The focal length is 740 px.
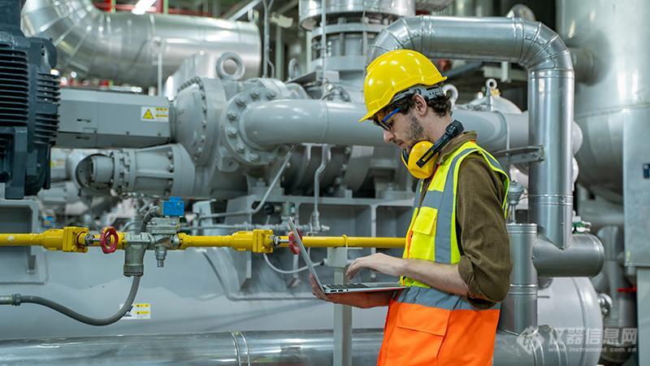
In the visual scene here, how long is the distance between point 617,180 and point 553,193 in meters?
2.45

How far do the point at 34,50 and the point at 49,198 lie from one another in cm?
609

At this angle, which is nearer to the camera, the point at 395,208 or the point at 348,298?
the point at 348,298

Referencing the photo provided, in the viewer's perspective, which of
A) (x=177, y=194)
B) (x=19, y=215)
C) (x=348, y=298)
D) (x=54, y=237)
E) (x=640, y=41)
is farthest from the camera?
(x=640, y=41)

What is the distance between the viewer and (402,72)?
1866mm

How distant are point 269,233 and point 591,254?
1709mm

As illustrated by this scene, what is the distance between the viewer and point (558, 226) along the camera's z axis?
3.51 m

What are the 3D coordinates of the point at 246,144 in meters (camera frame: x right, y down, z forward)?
(-0.38, -0.19, 3.61)

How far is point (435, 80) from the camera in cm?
188

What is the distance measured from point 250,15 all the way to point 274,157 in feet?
9.55

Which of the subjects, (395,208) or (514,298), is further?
(395,208)

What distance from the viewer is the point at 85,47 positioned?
589 centimetres

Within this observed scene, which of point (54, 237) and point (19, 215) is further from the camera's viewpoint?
point (19, 215)

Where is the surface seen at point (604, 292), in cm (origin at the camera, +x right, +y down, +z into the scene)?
(227, 89, 604)

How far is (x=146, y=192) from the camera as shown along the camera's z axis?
3883mm

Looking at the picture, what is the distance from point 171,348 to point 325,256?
1393 millimetres

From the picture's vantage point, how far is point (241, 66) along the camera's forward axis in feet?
13.8

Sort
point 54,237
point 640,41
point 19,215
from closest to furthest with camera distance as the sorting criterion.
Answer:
point 54,237, point 19,215, point 640,41

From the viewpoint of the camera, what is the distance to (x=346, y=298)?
6.81 feet

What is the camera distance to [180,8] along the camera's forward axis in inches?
472

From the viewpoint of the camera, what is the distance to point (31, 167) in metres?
3.25

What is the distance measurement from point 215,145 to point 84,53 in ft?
8.68

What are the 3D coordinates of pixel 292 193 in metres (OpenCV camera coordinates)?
(-0.17, 0.06, 4.03)
